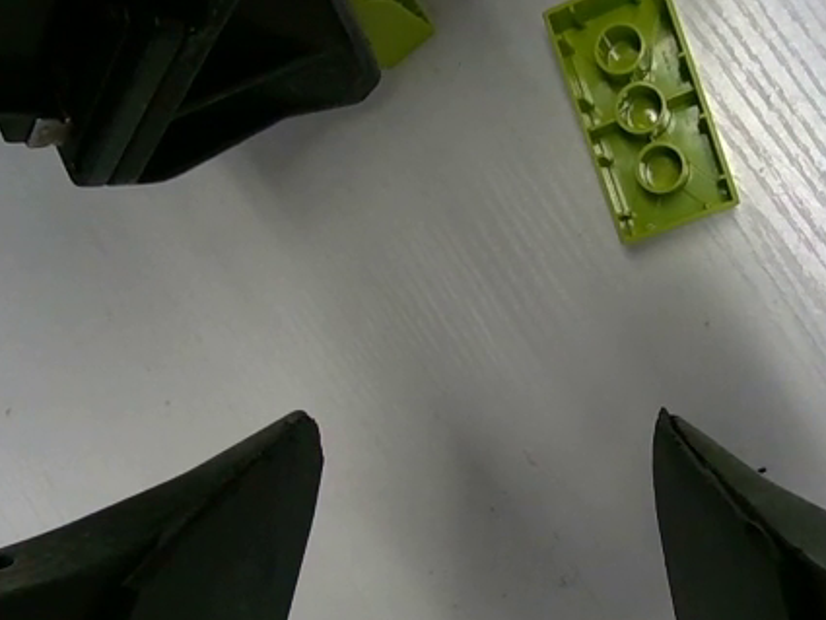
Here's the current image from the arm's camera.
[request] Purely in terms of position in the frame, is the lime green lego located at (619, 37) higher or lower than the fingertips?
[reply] Higher.
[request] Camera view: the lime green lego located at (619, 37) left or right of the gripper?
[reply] Right.
